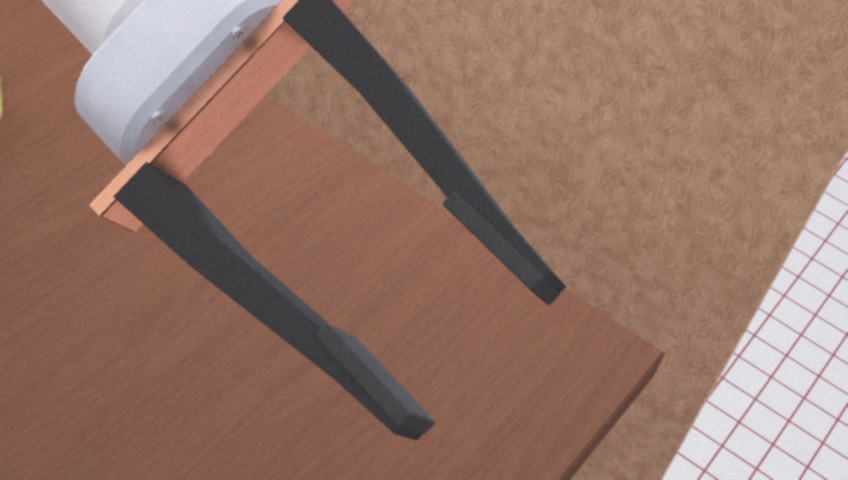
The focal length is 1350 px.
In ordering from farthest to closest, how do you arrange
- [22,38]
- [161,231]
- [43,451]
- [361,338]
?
[22,38], [361,338], [43,451], [161,231]

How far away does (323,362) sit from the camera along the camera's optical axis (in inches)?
14.51

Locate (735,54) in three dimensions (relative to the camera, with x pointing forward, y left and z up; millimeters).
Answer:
(1069, -247, 147)

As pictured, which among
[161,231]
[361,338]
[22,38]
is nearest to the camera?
[161,231]

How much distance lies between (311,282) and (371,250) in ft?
0.169

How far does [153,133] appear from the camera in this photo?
1.312 feet

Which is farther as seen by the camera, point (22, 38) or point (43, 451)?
point (22, 38)

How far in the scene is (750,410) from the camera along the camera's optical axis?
1.808 m

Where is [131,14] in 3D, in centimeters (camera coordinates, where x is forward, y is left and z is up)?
(40.2, 8.7, 6.7)

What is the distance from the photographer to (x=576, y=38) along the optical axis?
1154 mm

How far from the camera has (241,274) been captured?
38.1 centimetres

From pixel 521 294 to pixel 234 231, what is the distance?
7.64 inches

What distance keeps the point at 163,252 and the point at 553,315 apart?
256mm

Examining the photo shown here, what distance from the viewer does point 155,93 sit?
39.2 centimetres

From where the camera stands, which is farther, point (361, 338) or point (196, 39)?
point (361, 338)

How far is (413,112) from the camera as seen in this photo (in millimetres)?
377

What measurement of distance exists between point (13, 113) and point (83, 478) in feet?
0.979

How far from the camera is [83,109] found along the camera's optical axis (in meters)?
0.406

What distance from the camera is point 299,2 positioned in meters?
0.393

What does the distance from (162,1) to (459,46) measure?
33.67 inches

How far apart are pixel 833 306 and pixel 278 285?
5.615 ft

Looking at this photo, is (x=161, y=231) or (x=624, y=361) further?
(x=624, y=361)

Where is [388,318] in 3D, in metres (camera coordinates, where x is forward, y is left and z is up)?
(0.858, 0.023, -0.050)
